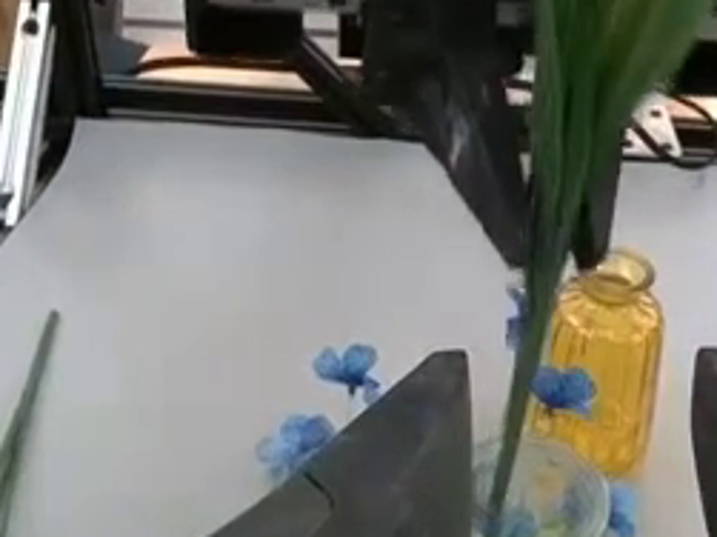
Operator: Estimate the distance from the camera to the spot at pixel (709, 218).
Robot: approximately 617 millimetres
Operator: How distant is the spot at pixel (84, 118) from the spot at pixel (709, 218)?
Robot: approximately 456 millimetres
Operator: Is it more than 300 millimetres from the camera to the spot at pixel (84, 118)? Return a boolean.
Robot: true
